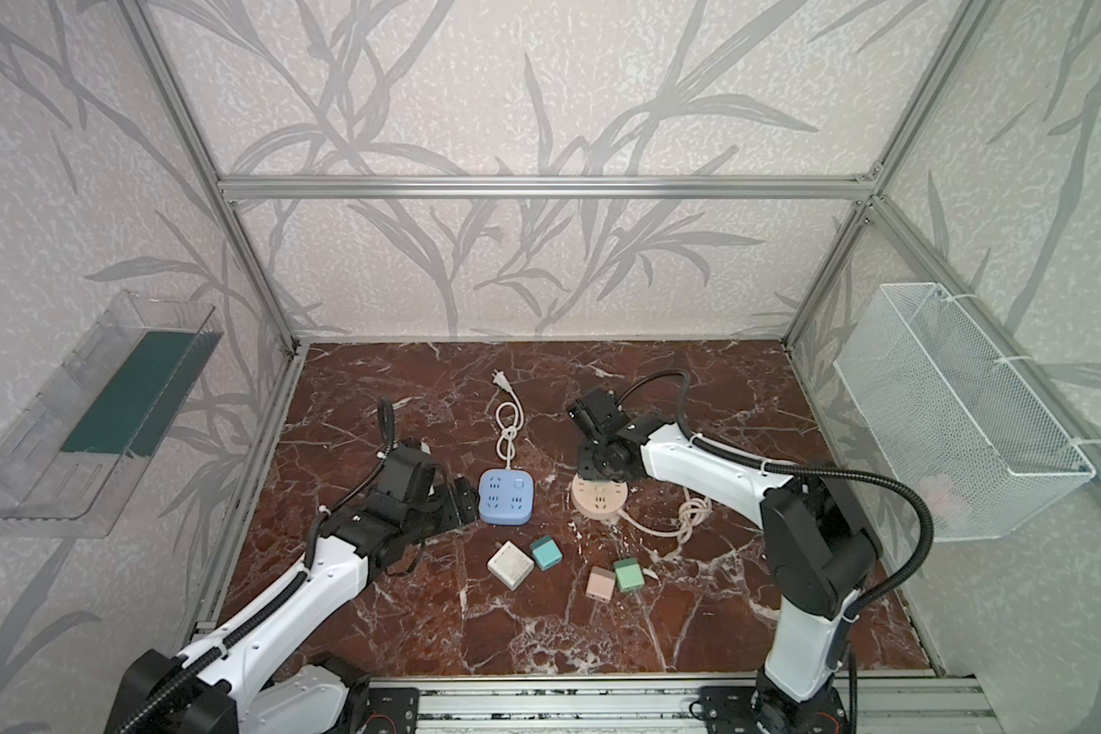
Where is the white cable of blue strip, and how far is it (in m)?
(508, 417), 1.102 m
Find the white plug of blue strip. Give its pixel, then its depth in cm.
(499, 378), 114.4 cm
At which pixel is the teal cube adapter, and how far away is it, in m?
(548, 553), 0.893 m
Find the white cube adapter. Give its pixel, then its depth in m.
(511, 566), 0.867 m
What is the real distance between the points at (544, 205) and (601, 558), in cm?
66.5
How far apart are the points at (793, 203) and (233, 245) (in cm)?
109.7
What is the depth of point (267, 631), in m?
0.465
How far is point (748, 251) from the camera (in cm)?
111.2
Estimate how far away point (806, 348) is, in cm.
124.8
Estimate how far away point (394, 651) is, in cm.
81.3
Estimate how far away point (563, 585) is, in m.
0.880
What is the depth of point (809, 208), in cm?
103.0
